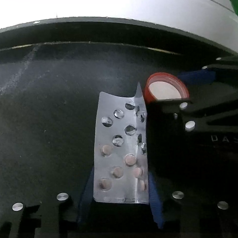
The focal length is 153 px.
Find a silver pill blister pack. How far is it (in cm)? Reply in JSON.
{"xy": [121, 149], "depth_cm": 13.2}
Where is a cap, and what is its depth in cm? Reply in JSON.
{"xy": [165, 90], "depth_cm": 15.9}
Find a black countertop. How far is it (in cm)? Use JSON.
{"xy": [5, 130], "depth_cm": 13.4}
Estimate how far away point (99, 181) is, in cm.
11.8
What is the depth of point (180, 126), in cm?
11.1
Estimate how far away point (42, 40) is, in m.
0.198
